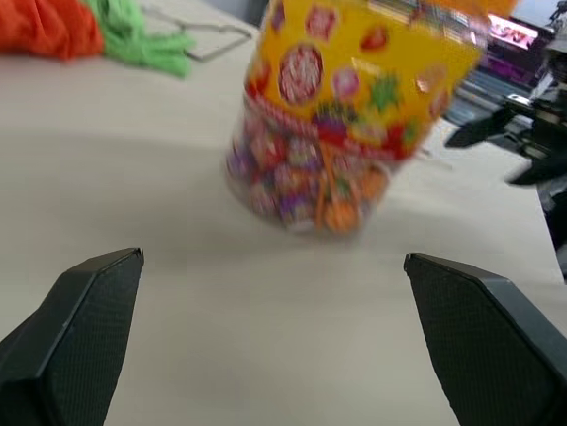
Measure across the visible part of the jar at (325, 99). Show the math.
Actual size ≈ 12.3 cm
Edge pixels: (248, 76), (428, 131)
Size in the image = √((428 − 248)² + (131 − 76)²) = 188 px
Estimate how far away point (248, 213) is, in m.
0.277
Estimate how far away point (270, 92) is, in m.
0.254
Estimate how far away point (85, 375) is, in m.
0.068
